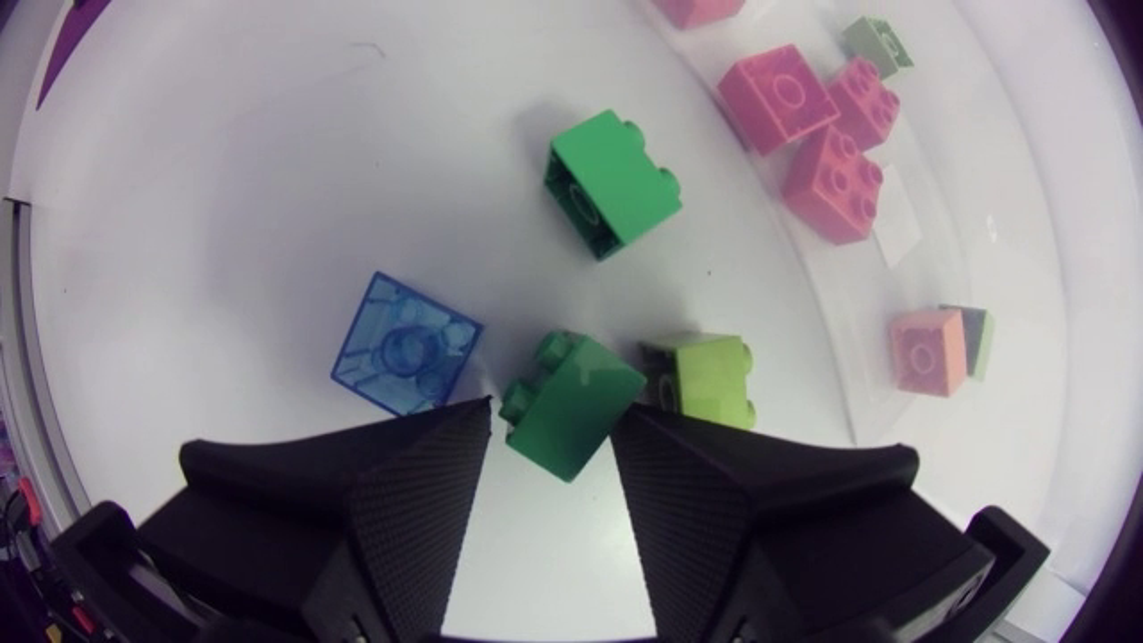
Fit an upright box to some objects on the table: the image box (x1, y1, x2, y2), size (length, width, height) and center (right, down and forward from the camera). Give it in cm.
lime green toy block: [545, 111, 680, 261]; [3.1, 2.3, 3.1]; [1.0, -3.6, 10.8] cm
lime green toy block: [500, 330, 647, 482]; [3.7, 2.9, 1.6]; [-0.2, 2.3, 11.6] cm

